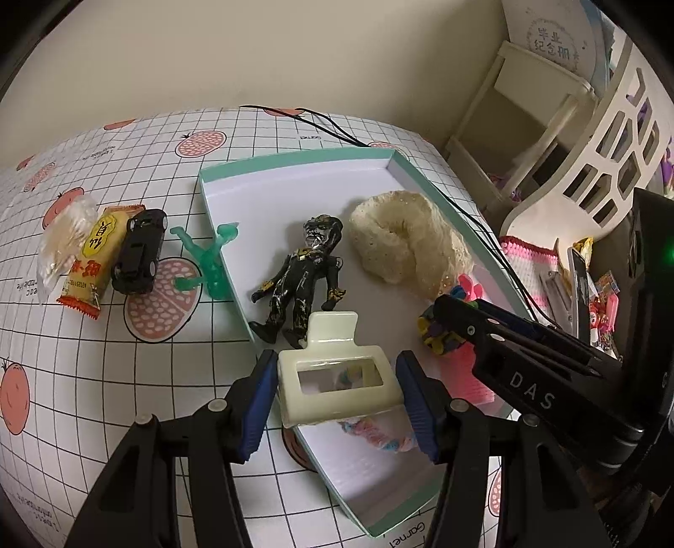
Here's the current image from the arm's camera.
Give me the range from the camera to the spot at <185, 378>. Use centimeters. around 14 cm
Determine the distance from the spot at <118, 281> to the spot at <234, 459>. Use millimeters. around 149 mm
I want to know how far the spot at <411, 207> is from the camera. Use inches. around 8 in
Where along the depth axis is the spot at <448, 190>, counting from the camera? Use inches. around 13 in
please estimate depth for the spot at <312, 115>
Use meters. around 0.35 m
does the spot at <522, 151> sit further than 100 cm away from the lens no
